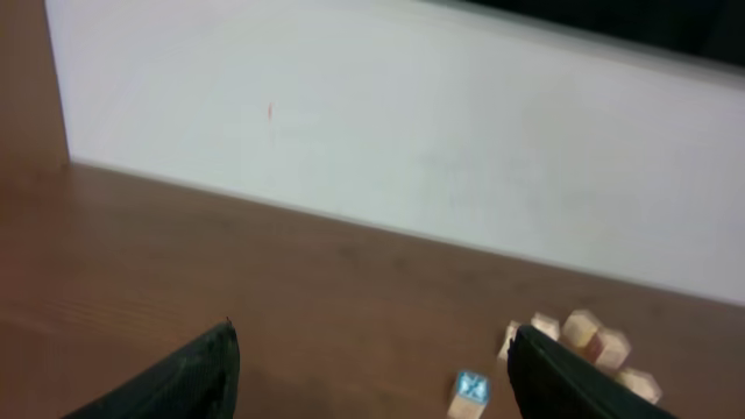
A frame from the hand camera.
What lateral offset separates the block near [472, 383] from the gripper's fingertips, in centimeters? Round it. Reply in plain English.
Measured sideways from the fingers, the position of the block near [472, 383] is 10 cm right.
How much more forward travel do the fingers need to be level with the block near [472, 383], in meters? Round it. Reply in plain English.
The block near [472, 383] lies ahead of the gripper tips, along the gripper axis, by 0.19 m.
